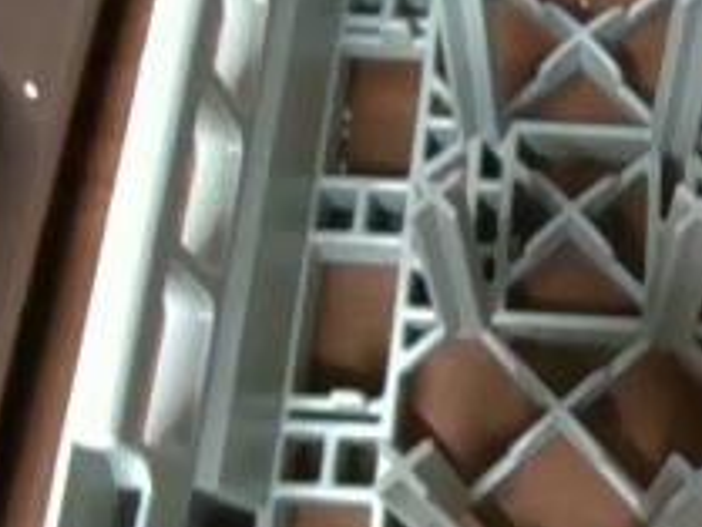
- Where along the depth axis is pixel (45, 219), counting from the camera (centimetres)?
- roughly 33.7 centimetres
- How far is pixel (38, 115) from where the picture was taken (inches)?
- roughly 13.7 inches
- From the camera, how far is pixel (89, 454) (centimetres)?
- roughly 20.4 centimetres
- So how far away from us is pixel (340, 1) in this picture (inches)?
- roughly 12.7 inches
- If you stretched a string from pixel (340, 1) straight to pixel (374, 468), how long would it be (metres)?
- roughly 0.133 metres
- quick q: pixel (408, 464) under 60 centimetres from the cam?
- yep
